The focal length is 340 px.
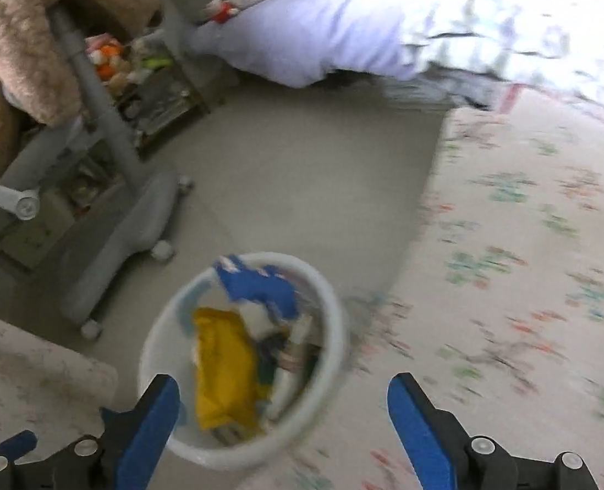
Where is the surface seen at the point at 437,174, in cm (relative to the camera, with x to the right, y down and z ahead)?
(12.3, -6.7, 28.9)

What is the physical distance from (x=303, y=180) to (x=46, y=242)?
4.088 feet

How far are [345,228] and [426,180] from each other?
0.708 ft

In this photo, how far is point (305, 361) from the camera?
222 mm

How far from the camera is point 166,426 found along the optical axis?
84 mm

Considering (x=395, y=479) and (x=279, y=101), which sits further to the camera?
(x=279, y=101)

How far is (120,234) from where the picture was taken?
0.868m

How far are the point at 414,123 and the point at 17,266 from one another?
67.29 inches

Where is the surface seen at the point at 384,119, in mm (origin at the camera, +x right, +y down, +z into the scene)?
(239, -367, 916)

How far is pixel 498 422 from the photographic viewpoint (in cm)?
14.1

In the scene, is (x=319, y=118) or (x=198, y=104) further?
(x=198, y=104)

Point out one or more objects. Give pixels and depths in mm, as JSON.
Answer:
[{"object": "round white plastic trash bucket", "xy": [327, 289], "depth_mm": 248}]

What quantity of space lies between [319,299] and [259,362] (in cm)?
9.3

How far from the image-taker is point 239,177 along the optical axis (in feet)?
3.253

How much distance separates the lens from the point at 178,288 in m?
0.783

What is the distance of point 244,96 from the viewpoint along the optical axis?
57.46 inches

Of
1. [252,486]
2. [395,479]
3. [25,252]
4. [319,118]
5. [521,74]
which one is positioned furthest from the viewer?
[25,252]

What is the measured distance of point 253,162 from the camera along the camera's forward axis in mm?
1014
